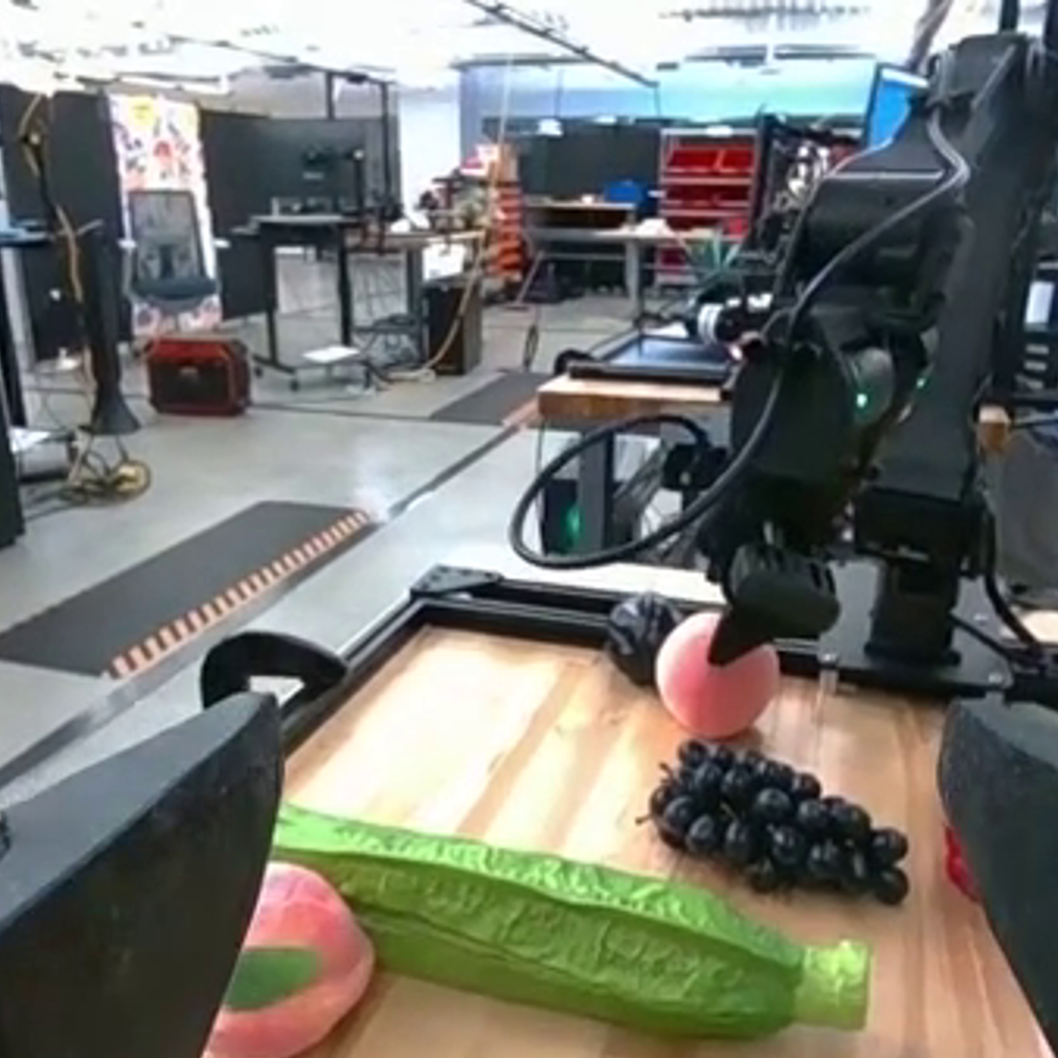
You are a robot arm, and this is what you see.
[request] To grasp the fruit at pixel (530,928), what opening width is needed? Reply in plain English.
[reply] The real width of the fruit at pixel (530,928) is roughly 61 millimetres.
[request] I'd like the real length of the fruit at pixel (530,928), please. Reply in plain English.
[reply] Measured along its longest side, the fruit at pixel (530,928) is about 224 millimetres.
